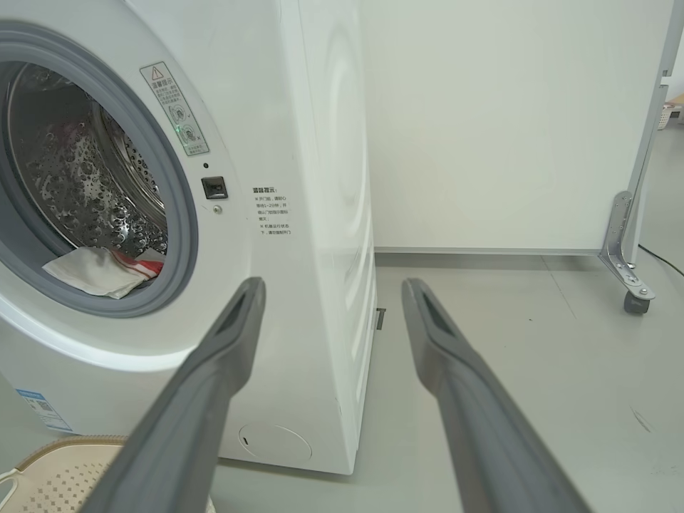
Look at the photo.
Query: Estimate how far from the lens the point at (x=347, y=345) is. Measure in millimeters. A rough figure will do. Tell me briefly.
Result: Its depth is about 469 millimetres.
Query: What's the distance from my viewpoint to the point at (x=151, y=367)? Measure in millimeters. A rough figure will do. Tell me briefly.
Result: Estimated at 445 millimetres.
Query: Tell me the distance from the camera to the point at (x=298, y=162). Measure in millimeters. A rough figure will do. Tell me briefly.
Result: I'd estimate 291 millimetres.
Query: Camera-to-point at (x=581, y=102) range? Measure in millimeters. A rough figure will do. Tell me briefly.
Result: About 788 millimetres from the camera.
